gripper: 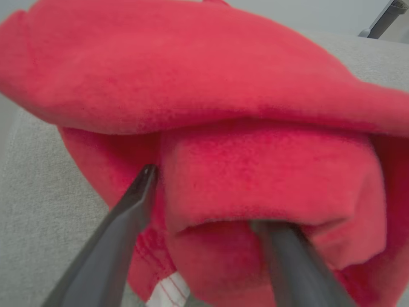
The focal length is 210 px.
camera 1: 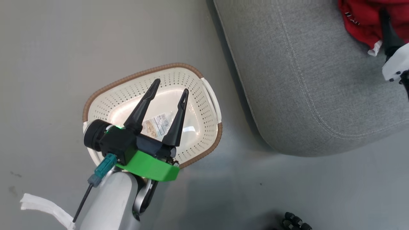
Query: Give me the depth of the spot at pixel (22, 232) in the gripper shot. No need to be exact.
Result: As far as I can tell, the spot at pixel (22, 232) in the gripper shot is 14 cm from the camera.
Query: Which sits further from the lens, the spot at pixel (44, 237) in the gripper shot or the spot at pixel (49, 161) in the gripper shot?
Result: Depth comparison of the spot at pixel (49, 161) in the gripper shot and the spot at pixel (44, 237) in the gripper shot: the farther is the spot at pixel (49, 161) in the gripper shot.
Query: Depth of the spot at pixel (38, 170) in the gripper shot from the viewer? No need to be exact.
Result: The scene depth at the spot at pixel (38, 170) in the gripper shot is 17 cm.
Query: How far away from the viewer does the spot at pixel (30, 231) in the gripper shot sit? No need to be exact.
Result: The range from the camera to the spot at pixel (30, 231) in the gripper shot is 14 cm.
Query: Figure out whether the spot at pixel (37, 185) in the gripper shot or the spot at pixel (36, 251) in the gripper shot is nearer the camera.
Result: From the camera's viewpoint, the closer of the spot at pixel (36, 251) in the gripper shot and the spot at pixel (37, 185) in the gripper shot is the spot at pixel (36, 251) in the gripper shot.
